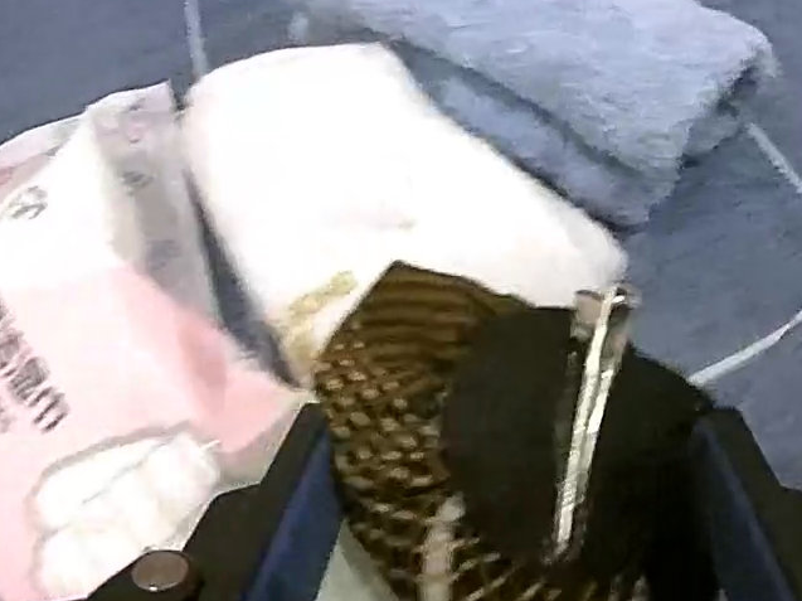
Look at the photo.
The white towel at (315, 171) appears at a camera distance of 0.14 m.
